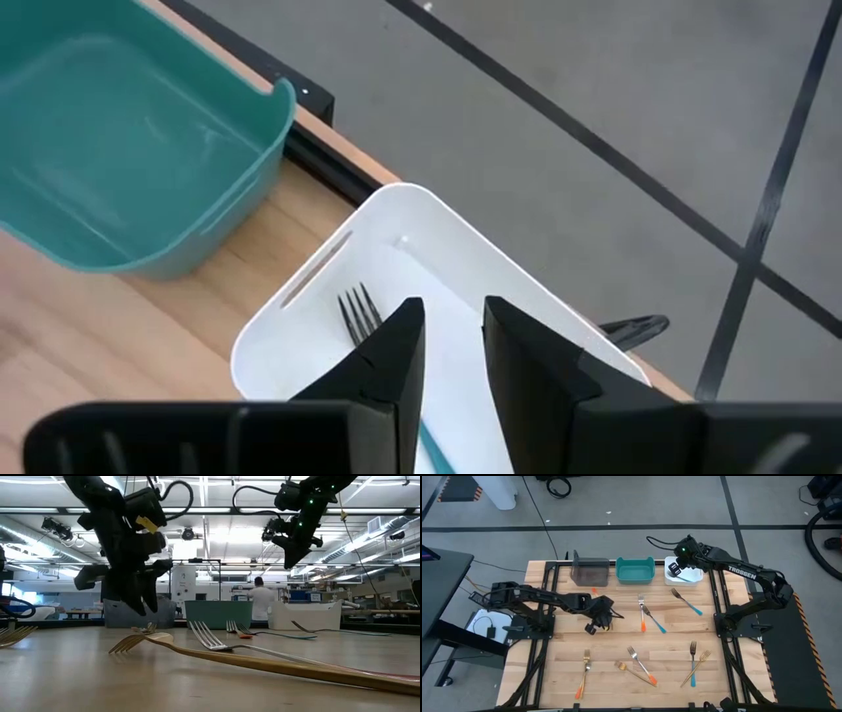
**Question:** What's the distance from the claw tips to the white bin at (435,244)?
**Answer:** approximately 6.6 inches

